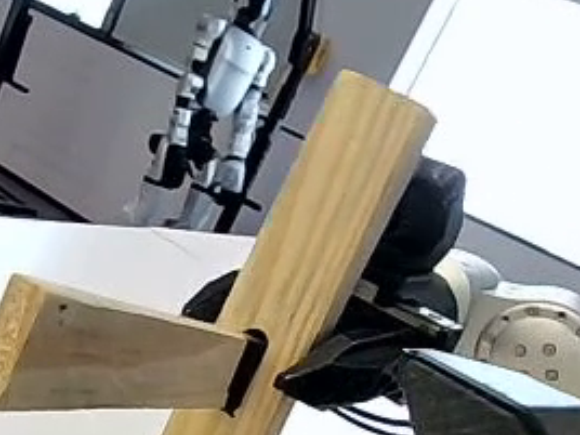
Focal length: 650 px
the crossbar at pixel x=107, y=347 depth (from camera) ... 5.4 inches
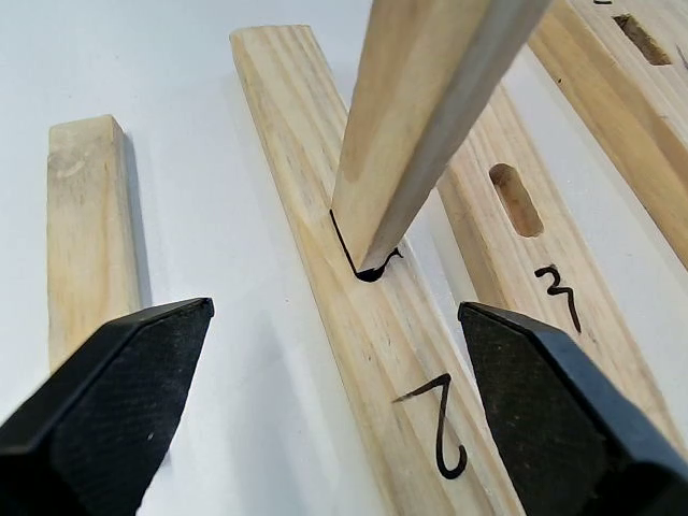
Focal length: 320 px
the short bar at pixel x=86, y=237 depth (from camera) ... 4.6 inches
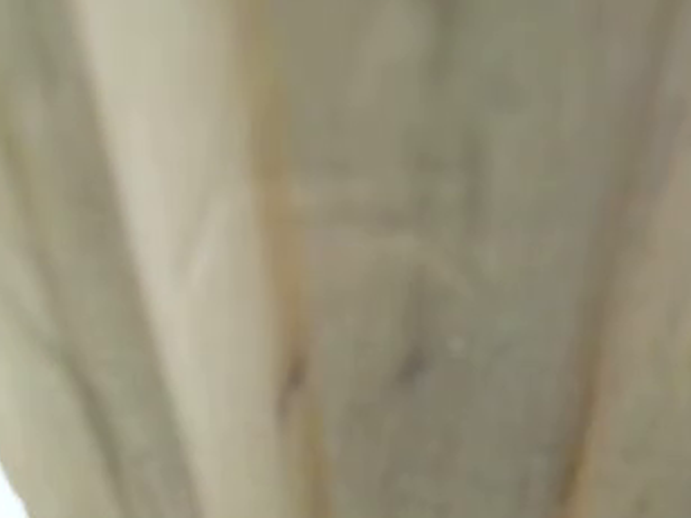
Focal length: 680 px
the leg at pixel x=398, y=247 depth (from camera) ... 1.5 inches
